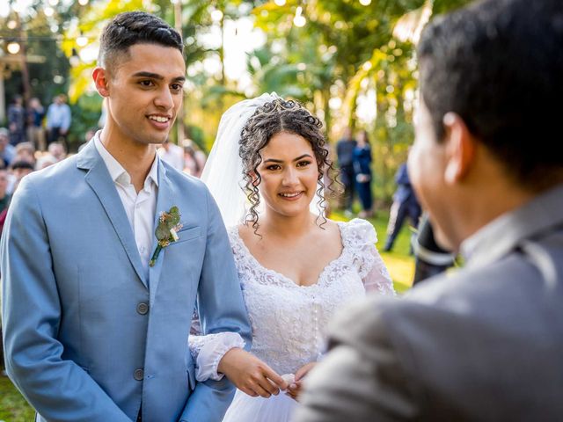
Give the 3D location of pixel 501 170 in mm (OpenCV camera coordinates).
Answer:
(358, -65, 1051)

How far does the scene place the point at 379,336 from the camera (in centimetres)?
97

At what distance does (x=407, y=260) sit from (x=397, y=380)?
413 inches

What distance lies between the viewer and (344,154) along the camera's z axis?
1711 cm

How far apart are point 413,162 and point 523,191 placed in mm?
226

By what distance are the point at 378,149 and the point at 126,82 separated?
17196 millimetres

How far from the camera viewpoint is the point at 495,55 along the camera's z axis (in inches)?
39.1

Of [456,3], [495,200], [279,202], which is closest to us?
[495,200]

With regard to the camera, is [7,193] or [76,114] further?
[76,114]

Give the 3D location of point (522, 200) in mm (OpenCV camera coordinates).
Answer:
(395, -17, 1062)

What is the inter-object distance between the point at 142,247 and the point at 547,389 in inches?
70.3

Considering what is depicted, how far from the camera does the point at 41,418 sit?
245cm

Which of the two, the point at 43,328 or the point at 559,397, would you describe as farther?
the point at 43,328

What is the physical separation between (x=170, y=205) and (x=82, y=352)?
637 millimetres

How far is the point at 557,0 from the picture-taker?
102cm

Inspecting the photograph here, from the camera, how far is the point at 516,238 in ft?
3.40

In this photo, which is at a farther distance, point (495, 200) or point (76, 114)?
point (76, 114)

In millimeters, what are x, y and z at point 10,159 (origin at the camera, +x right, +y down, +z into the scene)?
(-6047, -1150, 14469)

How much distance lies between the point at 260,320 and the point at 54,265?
109 centimetres

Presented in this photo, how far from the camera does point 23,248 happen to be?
220cm

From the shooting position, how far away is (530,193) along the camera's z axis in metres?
1.06

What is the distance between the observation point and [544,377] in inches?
35.9

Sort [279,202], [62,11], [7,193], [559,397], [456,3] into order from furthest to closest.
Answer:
[62,11] > [456,3] > [7,193] > [279,202] > [559,397]
